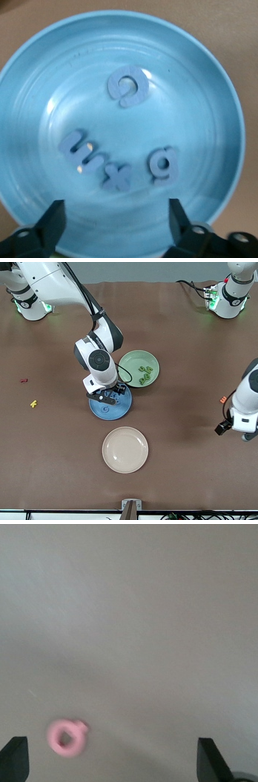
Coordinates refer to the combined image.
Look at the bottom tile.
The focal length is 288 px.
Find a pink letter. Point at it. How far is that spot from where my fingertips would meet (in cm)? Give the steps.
Where the fingertips would meet: pixel (112, 753), depth ≈ 16.4 cm
Pink letter: pixel (68, 737), depth ≈ 28.2 cm
Forward = object depth - fingertip depth = 28.2 - 16.4 = 11.8 cm
Right of the fingertips ≈ -5.1 cm
Down from the fingertips ≈ 2.8 cm
Total distance = sqrt(forward^2 + right^2 + down^2) = sqrt(11.8^2 + (-5.1)^2 + 2.8^2) = 13.2 cm
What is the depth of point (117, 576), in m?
0.290
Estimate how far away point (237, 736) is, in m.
0.279
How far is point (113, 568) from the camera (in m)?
0.290
